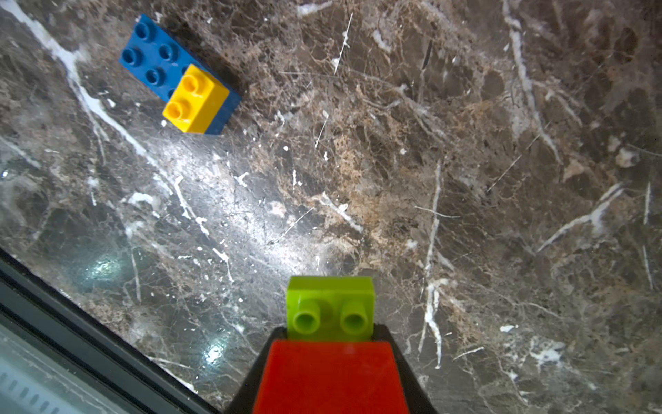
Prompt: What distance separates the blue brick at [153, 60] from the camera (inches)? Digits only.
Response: 5.6

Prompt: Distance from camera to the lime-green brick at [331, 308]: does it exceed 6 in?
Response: no

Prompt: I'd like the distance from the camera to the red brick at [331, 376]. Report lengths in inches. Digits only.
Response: 2.4

